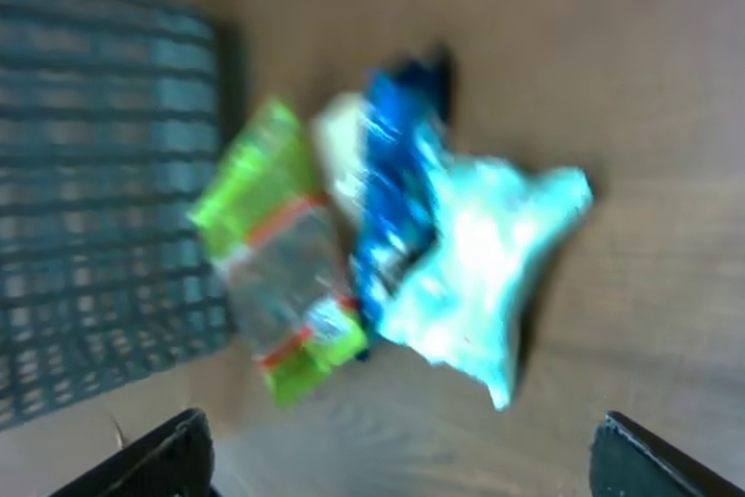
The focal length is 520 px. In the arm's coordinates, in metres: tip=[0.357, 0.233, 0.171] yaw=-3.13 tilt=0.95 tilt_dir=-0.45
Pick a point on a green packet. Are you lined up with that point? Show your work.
Green packet: pixel (261, 217)
Where the gripper would land if lowered straight down: (736, 323)
Error right in the image ≈ -0.280 m
Error up in the image ≈ 0.040 m
Image right, in the arm's axes = (cos(yaw), sin(yaw)) = (cos(-3.13), sin(-3.13)) = (-1.000, -0.012)
Image up, in the arm's axes = (-sin(yaw), cos(yaw)) = (0.012, -1.000)
Move = error right * image right + error up * image up = -0.280 * (-1.000, -0.012) + 0.040 * (0.012, -1.000) = (0.280, -0.037) m
Goal = tip + move = (0.357, 0.233) + (0.280, -0.037) = (0.637, 0.196) m
Distance to move = sqrt(0.280^2 + (-0.037)^2) = 0.282 m
Lined up (within 0.02 m)? 0.282 >= 0.02, so no
